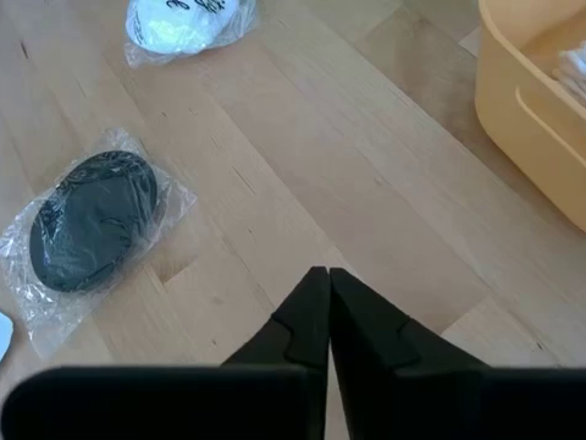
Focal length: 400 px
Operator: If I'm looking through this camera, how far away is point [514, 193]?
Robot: The depth is 21.0 cm.
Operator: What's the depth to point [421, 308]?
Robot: Roughly 20.2 cm.
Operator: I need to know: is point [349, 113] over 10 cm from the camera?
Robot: Yes
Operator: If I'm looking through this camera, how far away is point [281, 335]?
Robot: 6.7 cm from the camera.
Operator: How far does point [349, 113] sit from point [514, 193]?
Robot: About 10.5 cm.
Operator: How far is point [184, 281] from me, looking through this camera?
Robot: The camera is 23.4 cm from point [184, 281].
